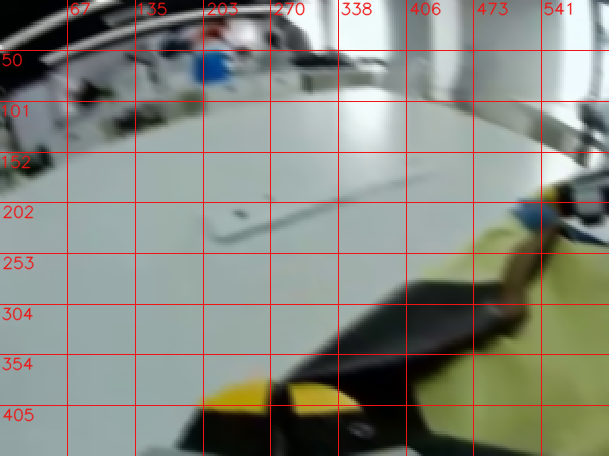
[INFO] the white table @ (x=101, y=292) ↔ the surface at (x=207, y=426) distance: 16.2 cm
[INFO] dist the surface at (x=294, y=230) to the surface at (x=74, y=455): 21.6 cm
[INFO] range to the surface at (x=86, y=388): 11.0 cm
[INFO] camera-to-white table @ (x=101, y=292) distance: 17.5 cm
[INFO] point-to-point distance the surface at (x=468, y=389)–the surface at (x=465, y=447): 5.4 cm
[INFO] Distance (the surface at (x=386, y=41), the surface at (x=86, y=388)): 555.7 cm
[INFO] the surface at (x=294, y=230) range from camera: 22.9 cm
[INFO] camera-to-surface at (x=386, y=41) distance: 421.8 cm
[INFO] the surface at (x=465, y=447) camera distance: 5.3 cm
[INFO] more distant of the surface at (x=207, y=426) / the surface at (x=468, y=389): the surface at (x=468, y=389)
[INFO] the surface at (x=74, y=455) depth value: 7.5 cm
